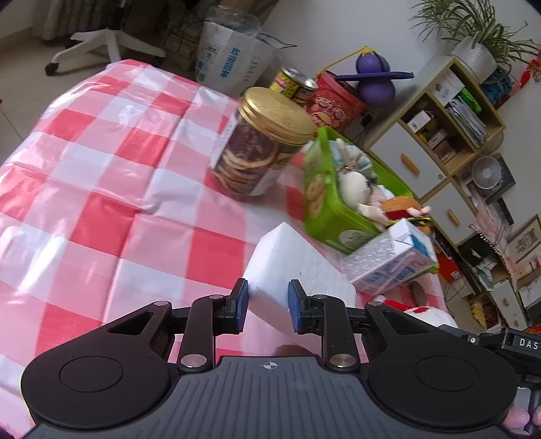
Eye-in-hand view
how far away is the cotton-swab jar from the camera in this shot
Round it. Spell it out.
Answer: cotton-swab jar not visible
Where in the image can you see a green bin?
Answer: (321, 209)
